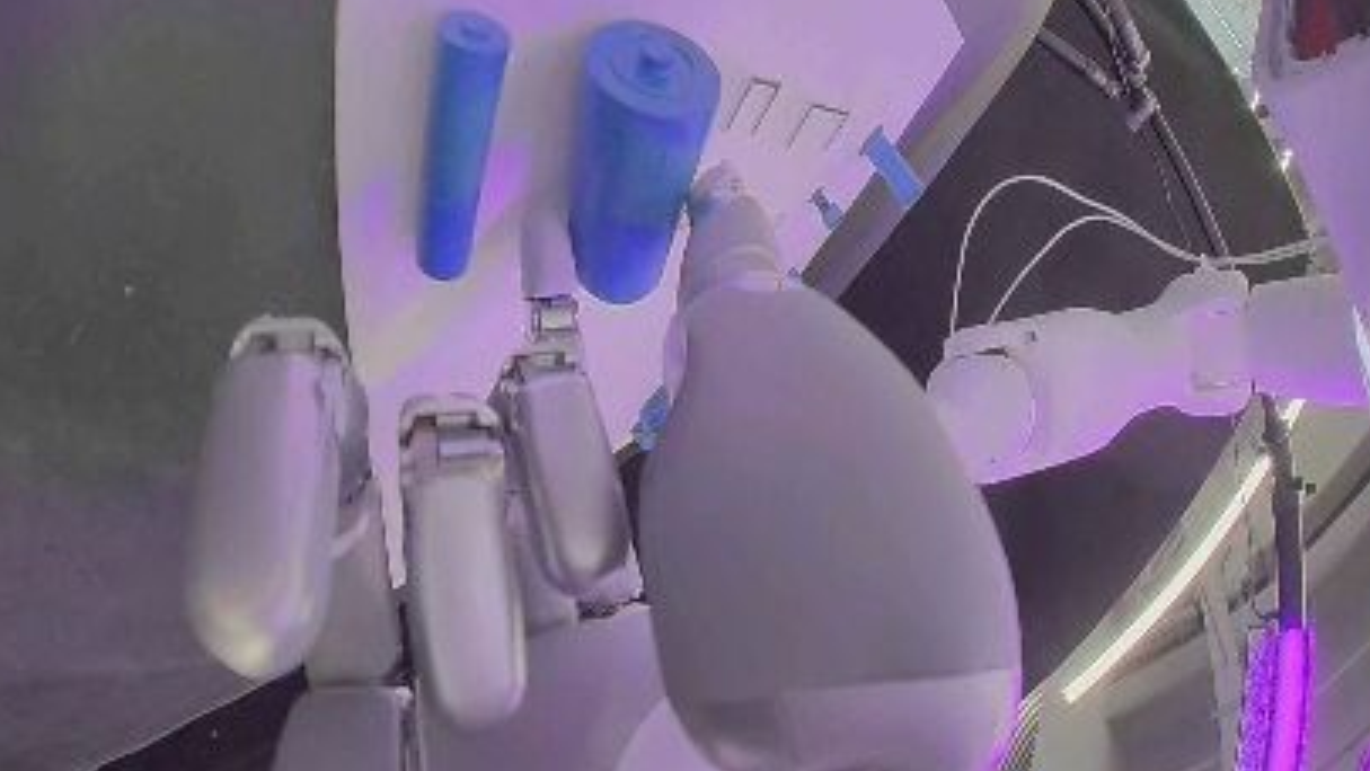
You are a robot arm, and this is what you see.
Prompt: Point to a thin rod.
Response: 461,140

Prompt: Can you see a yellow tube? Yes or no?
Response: no

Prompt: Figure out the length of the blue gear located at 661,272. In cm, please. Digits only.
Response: no blue gear visible

